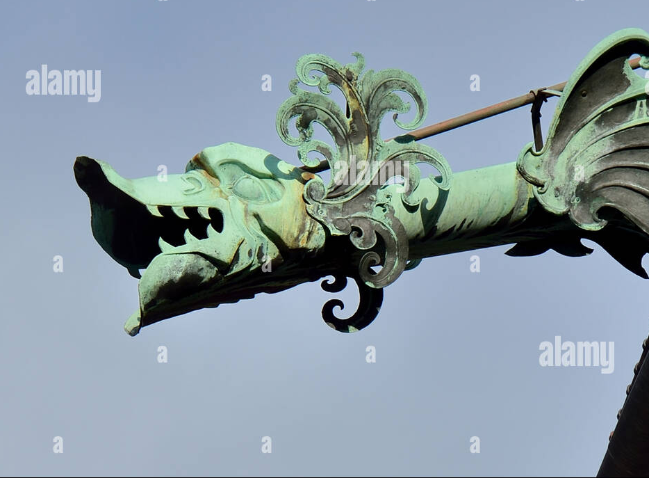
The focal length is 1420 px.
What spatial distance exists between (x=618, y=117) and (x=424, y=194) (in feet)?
2.91

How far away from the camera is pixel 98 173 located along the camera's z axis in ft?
18.4

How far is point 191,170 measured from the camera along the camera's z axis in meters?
5.93

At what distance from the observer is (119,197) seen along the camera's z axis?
5692 millimetres

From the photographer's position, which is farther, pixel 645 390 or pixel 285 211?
pixel 645 390

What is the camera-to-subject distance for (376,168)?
230 inches

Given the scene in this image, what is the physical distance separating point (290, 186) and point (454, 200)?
0.71 m

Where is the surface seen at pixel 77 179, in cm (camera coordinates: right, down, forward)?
(-98, -24, 565)

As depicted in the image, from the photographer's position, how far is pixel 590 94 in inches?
234

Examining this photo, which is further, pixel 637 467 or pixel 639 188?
pixel 637 467

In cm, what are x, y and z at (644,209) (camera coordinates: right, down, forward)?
(133, -12, 586)

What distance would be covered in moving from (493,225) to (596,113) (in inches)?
25.4

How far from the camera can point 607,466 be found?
851cm

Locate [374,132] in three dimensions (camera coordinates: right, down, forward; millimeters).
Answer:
(206, -440, 5863)

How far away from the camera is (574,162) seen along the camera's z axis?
590 centimetres

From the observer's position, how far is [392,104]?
19.2 ft

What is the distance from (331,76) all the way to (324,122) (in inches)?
7.5

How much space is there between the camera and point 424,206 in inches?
233

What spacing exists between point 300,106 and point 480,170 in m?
0.86

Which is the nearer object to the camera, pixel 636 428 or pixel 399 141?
pixel 399 141

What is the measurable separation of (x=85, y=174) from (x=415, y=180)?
4.38 ft
